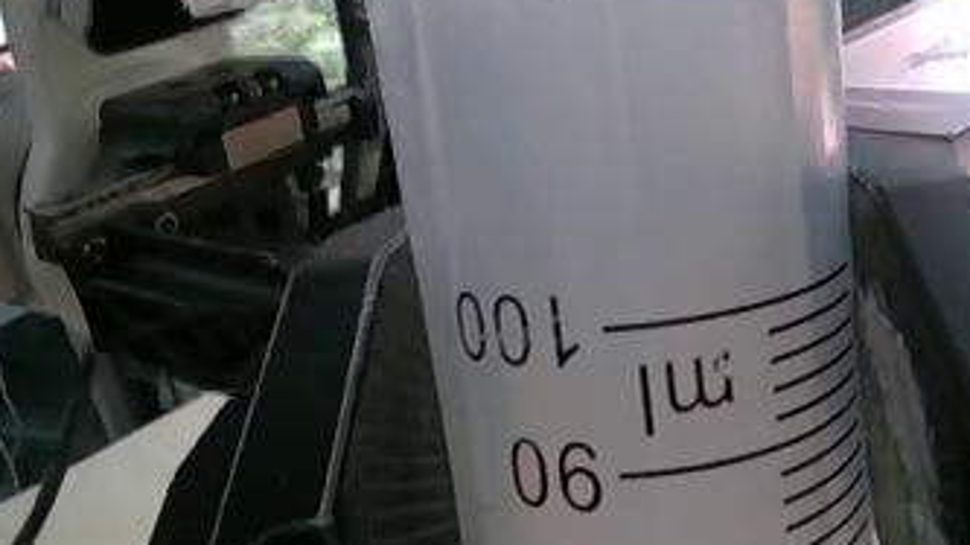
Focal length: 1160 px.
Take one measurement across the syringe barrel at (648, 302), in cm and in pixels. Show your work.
True size ≈ 3.1 cm
Opposite edges: (425, 320), (852, 286)
Size in the image = √((852 - 425)² + (320 - 286)²) = 428 px
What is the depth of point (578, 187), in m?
0.077
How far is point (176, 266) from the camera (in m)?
0.196
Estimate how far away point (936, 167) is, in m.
0.087
